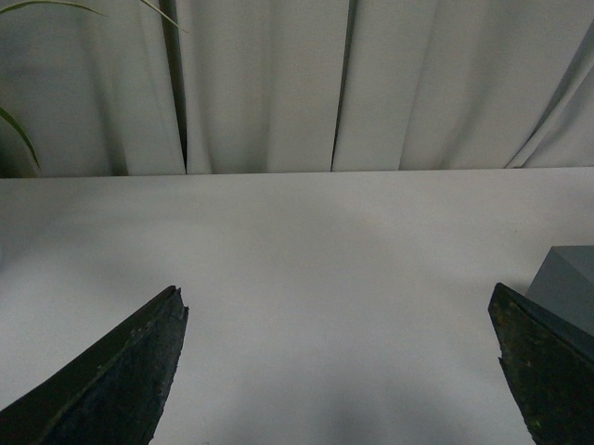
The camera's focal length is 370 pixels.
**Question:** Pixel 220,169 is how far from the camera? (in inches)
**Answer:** 22 in.

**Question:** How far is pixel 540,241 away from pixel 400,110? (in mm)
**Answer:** 242 mm.

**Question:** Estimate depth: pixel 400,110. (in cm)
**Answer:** 50 cm.

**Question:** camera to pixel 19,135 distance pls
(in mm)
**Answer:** 483 mm.

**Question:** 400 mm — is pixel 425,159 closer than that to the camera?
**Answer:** No.

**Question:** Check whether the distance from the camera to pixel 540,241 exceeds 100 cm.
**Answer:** No.

